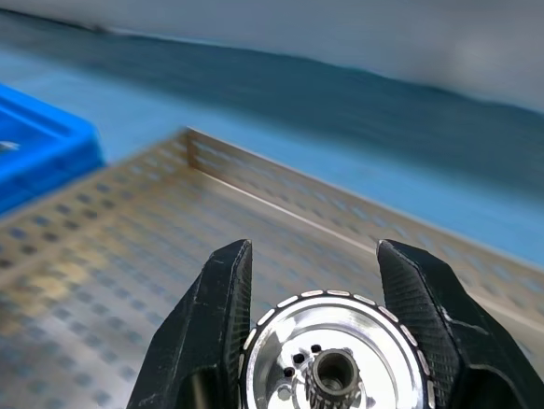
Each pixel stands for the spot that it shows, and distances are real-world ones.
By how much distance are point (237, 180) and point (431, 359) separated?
23.7cm

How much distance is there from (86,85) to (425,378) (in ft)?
1.671

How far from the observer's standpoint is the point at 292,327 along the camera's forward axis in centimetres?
7.6

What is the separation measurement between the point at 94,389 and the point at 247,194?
165 mm

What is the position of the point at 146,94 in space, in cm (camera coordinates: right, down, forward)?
(-14.9, -13.0, 43.7)

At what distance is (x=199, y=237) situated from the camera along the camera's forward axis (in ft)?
0.834

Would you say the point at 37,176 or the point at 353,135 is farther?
the point at 353,135

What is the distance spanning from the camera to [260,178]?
0.916 ft

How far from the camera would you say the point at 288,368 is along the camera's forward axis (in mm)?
72

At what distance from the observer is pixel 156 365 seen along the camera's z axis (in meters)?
0.060

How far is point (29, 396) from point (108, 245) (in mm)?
100

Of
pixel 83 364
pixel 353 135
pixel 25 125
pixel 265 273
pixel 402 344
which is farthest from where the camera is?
pixel 353 135

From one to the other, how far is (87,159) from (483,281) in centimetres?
27.4

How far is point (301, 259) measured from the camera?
0.783 feet

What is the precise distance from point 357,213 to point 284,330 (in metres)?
0.179

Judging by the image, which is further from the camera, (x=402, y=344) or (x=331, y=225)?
(x=331, y=225)

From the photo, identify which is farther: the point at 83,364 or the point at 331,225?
the point at 331,225

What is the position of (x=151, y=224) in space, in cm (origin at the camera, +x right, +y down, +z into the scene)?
(-8.6, 1.5, 26.3)

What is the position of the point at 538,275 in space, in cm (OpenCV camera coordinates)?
(14.6, 3.9, 19.9)

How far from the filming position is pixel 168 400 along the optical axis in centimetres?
5.4

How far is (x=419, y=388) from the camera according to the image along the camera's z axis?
6.5cm

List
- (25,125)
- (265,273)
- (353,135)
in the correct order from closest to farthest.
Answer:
(265,273)
(25,125)
(353,135)

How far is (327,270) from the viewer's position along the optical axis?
0.231 metres
